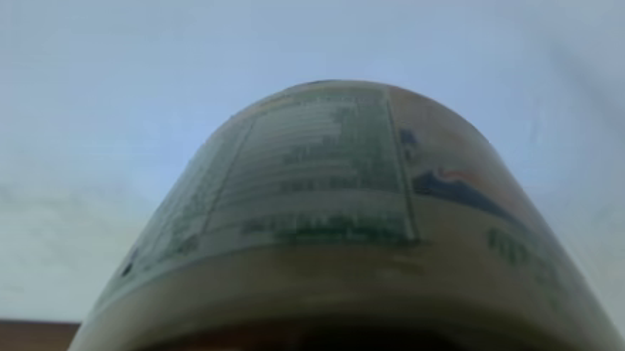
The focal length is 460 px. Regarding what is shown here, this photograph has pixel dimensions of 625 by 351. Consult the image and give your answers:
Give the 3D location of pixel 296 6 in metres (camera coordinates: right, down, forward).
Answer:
(-0.006, -0.063, 0.171)

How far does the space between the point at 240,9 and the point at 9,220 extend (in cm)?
19.8

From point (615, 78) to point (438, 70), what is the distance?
2.84 inches

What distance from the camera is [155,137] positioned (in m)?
0.220

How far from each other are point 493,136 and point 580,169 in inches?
1.91

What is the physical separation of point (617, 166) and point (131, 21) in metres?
0.223

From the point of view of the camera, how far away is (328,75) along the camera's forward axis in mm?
190

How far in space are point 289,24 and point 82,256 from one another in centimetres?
20.7

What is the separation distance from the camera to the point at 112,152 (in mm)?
229

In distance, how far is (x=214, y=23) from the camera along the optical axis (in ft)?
0.586

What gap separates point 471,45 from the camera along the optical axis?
0.175m

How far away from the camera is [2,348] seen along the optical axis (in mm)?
365

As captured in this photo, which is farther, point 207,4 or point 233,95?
point 233,95

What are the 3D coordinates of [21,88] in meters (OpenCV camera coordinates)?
(-0.128, -0.039, 0.208)

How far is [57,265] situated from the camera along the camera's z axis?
0.301m

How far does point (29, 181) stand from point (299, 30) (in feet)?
0.559

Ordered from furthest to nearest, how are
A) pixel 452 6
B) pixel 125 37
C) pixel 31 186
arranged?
1. pixel 31 186
2. pixel 125 37
3. pixel 452 6

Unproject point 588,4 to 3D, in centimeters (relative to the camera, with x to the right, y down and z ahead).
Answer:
(10.1, -6.2, 16.0)

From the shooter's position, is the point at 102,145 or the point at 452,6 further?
the point at 102,145

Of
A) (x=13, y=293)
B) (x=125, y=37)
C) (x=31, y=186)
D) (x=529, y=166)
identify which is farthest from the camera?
(x=13, y=293)

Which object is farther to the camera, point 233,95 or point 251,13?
point 233,95

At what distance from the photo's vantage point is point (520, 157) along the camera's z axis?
0.209 metres

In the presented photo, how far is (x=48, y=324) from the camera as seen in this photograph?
0.368 metres
